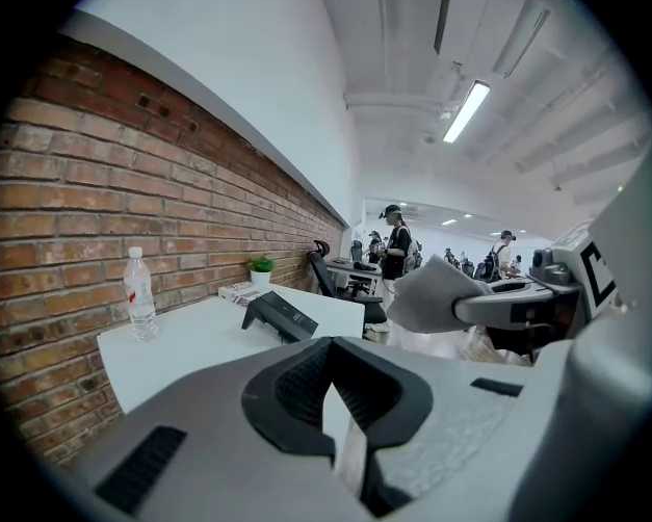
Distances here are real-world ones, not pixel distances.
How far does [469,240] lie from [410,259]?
3.394 metres

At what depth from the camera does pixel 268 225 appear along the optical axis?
0.895 m

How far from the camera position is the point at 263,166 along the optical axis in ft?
2.430

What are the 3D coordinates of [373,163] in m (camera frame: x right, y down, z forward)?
(0.975, -2.000, 2.853)

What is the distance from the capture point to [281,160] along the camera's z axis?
72.7 cm

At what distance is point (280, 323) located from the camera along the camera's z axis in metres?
0.394

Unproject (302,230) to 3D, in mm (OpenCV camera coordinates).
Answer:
(-211, -271, 1363)

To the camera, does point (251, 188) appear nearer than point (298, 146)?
Yes

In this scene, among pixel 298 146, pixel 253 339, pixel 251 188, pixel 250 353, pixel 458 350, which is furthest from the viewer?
pixel 458 350

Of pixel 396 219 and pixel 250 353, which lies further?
pixel 396 219

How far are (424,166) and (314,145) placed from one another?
2.816m

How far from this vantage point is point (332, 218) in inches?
89.51

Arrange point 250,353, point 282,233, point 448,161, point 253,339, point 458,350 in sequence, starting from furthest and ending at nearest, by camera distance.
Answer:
point 448,161
point 458,350
point 282,233
point 253,339
point 250,353

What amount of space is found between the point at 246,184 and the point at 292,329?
0.677 m

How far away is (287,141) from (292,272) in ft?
3.143

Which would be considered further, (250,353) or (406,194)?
(406,194)

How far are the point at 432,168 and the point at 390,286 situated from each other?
261.0 cm

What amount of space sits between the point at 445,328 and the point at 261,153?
0.969 m

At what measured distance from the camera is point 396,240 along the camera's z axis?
1856 mm

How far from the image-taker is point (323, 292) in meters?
1.415

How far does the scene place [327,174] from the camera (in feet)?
4.246

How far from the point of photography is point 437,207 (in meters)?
2.705

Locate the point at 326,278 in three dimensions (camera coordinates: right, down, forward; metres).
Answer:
(0.000, 0.157, 1.430)
